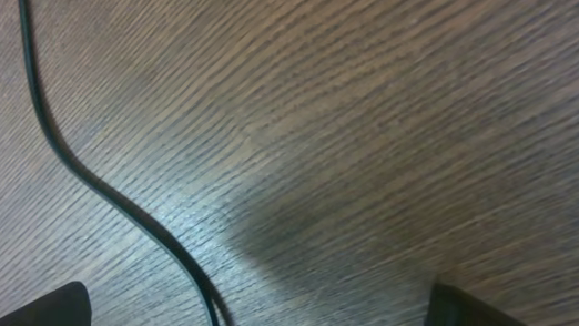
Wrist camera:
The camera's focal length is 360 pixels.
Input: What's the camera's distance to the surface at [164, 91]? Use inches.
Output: 5.0 in
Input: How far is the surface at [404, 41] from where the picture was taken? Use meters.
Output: 0.099 m
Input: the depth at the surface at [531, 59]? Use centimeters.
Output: 9.0 cm
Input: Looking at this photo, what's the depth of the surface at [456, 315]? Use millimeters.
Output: 86 mm
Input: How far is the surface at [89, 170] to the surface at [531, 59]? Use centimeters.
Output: 15.2 cm
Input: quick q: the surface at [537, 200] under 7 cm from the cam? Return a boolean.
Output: false
